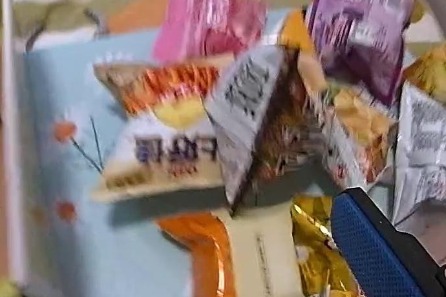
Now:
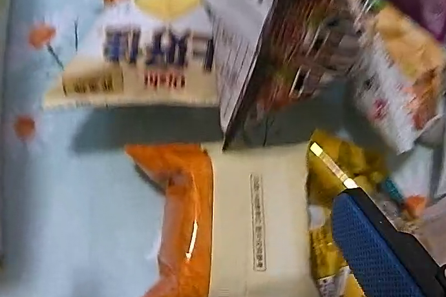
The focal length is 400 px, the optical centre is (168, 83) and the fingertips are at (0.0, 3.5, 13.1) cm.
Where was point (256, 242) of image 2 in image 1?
[263, 277]
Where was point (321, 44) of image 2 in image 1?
[296, 140]
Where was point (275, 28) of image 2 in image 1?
[263, 135]
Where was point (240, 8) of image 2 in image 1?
[238, 121]
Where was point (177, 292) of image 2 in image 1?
out of view
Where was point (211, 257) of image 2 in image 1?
[236, 292]
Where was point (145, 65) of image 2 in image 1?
[168, 163]
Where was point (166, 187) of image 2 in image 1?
[192, 247]
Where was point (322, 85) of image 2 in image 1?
[298, 164]
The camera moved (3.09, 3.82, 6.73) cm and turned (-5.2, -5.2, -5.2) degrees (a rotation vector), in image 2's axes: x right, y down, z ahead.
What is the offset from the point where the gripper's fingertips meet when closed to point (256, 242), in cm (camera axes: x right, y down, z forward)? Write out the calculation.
In image 1: (263, 277)
Lens distortion: too large to triangulate
Estimated depth ≈ 15.4 cm
Right of the camera ≈ 3.7 cm
Down from the camera ≈ 6.6 cm
From the fingertips = (right, down, depth) − fingertips = (3.7, 6.6, 15.4) − (0.0, 3.5, 13.1) = (3.7, 3.1, 2.3) cm
Would closing now pinch that exact spot? no
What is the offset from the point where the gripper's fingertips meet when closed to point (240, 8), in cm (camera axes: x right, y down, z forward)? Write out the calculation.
In image 1: (238, 121)
Lens distortion: small
With the camera's turn undone = (238, 121) rotated by (5.2, 5.2, 5.2) degrees = (273, 93)
Disparity in y = 93 − 8 = 85 px
Pixels from centre = 93 − 83 = 10 px
Depth = (focal length × move down − pixels from centre × move ahead) / disparity = (400 × 3.82 − 10 × 6.73) / 85 = (1528 − 67.3) / 85 = 1460.7 / 85 = 17.2 cm
Right of the camera = (x − centre x) × depth / focal length = (240 − 168) × 17.2 / 400 = 3.1 cm
Down from the camera = (y − centre y) × depth / focal length = (8 − 83) × 17.2 / 400 = -3.2 cm
From the fingertips = (right, down, depth) − fingertips = (3.1, -3.2, 17.2) − (0.0, 3.5, 13.1) = (3.1, -6.7, 4.1) cm
Would closing now pinch that exact spot? no
